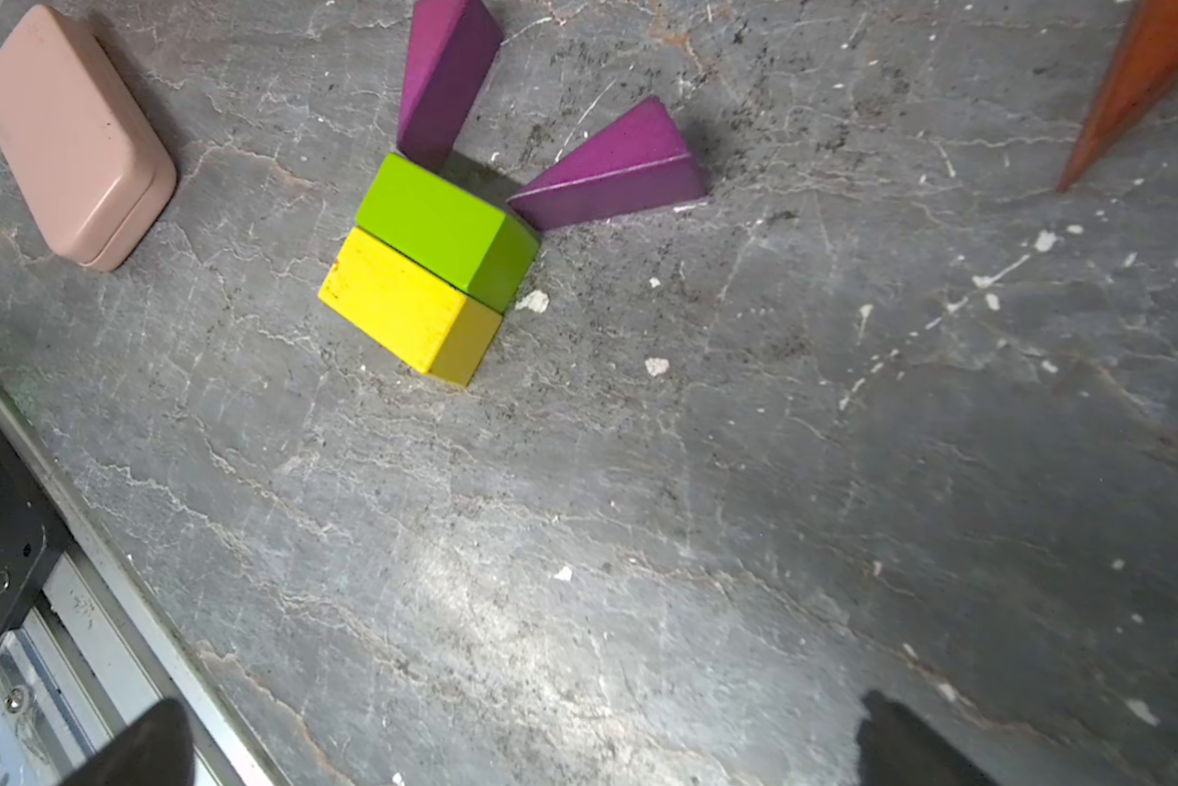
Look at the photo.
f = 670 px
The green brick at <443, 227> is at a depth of 238 millimetres.
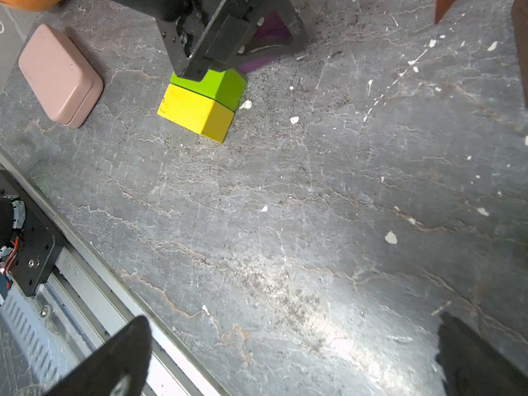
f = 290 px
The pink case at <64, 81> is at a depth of 342 millimetres.
